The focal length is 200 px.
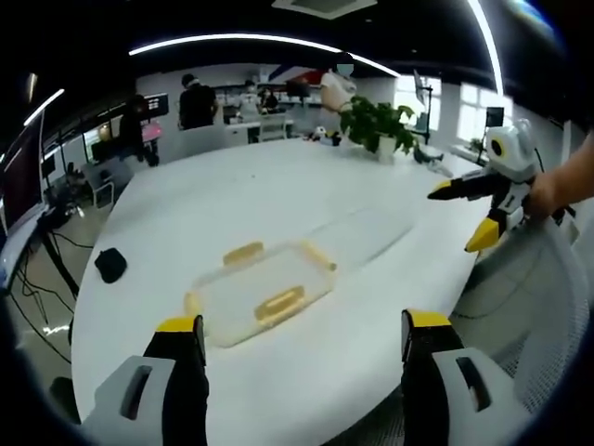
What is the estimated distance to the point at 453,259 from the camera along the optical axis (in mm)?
274

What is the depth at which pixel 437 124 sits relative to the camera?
3.377 meters

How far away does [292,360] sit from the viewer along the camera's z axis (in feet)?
0.533

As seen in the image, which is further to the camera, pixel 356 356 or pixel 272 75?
pixel 272 75

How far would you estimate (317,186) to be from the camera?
0.525 m

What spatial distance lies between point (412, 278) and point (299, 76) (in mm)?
5404

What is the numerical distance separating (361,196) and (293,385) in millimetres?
431

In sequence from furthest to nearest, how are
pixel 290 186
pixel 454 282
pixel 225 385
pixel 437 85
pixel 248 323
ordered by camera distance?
pixel 437 85 > pixel 290 186 > pixel 454 282 > pixel 248 323 > pixel 225 385

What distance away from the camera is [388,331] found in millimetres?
185

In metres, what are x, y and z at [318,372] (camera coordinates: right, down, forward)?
(0.016, 0.143, 0.151)

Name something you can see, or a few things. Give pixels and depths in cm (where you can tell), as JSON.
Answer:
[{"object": "clear food container", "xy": [252, 290]}, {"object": "potted plant", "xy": [380, 125], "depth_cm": 70.0}, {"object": "white table", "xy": [185, 204], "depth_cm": 43.7}]

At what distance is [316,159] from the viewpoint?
0.766 meters

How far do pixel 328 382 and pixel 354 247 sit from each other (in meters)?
0.213

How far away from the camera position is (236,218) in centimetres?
38.3

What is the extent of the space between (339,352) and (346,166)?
640 millimetres

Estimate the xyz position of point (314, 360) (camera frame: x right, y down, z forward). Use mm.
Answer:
(12, 135, 162)

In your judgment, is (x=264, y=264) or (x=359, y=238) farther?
(x=359, y=238)

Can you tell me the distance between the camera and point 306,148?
0.958 meters
